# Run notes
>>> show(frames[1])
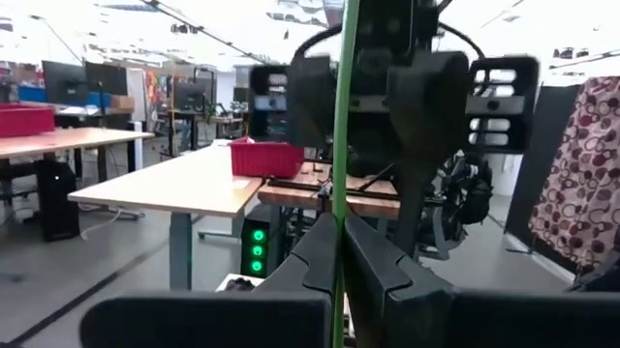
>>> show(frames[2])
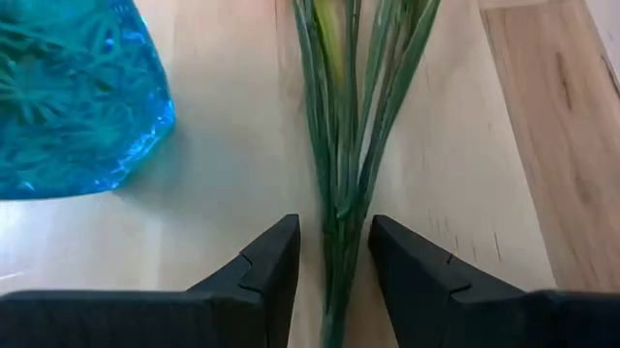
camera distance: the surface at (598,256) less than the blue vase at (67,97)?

No

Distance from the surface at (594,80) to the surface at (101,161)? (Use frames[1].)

roughly 16 feet

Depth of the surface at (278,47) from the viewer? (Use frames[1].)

Maybe 17 feet.

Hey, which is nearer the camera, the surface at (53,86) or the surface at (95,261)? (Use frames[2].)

The surface at (53,86) is closer.

